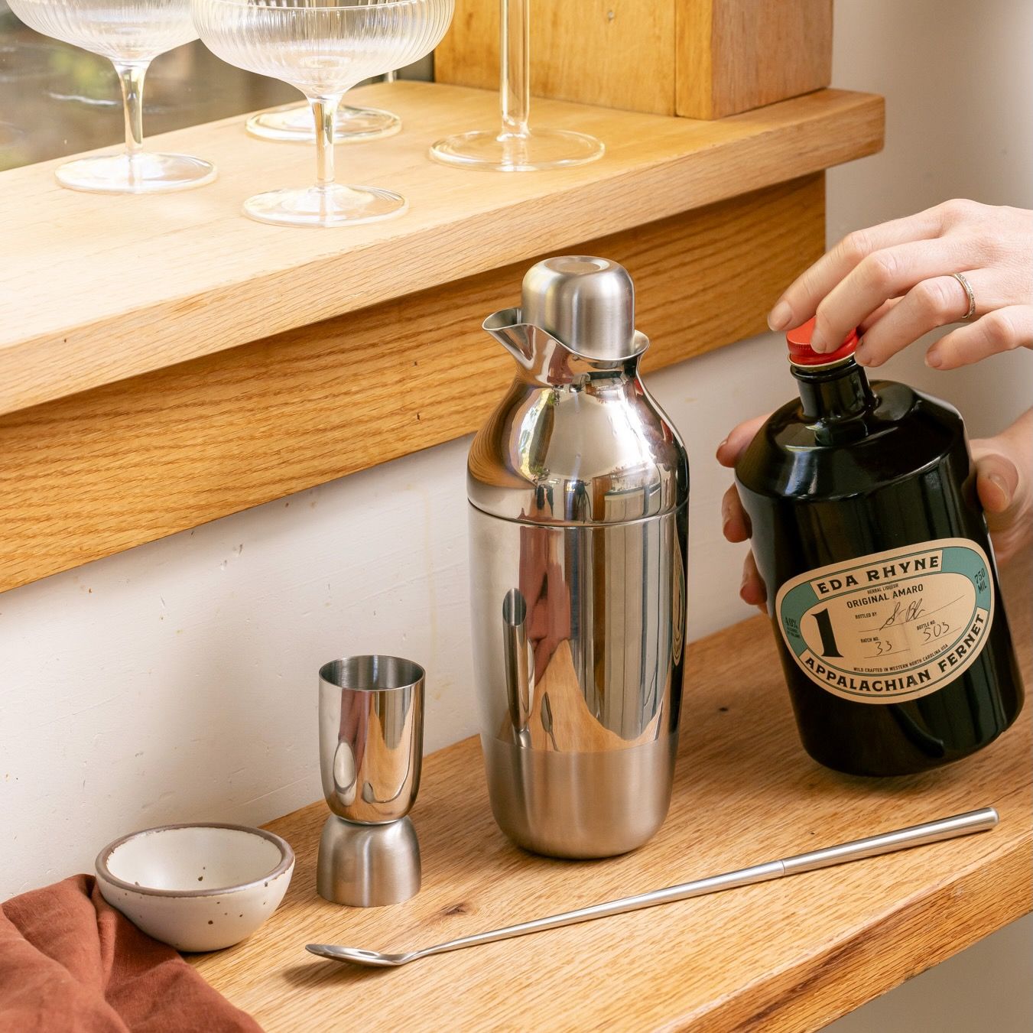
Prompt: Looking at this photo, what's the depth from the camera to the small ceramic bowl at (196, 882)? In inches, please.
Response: 36.5 inches

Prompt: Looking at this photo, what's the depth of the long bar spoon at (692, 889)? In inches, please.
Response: 36.8 inches

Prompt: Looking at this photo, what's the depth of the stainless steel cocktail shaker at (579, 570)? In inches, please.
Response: 35.7 inches

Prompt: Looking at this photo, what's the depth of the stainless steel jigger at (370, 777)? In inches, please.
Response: 36.1 inches

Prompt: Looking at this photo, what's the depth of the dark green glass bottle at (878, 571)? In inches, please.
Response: 37.4 inches

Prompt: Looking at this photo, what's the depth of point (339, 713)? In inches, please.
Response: 36.0 inches

